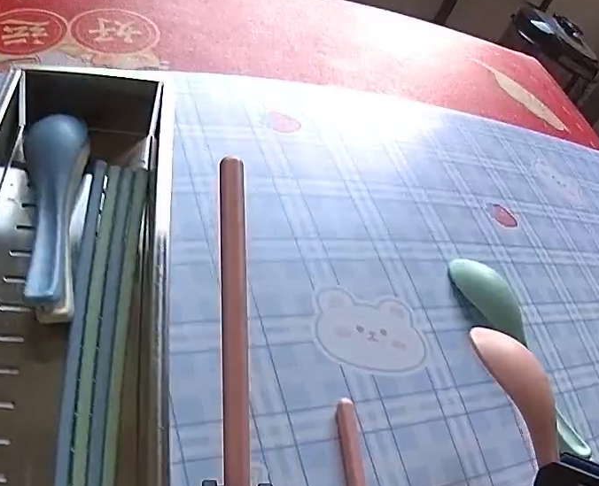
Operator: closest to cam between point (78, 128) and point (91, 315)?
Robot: Point (91, 315)
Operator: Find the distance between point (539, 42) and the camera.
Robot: 124.5 centimeters
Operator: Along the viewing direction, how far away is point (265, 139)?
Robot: 36.4 centimeters
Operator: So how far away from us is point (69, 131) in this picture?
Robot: 27.2 centimeters
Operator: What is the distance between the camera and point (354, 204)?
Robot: 35.0 centimeters
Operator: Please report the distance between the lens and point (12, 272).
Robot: 23.4 centimeters
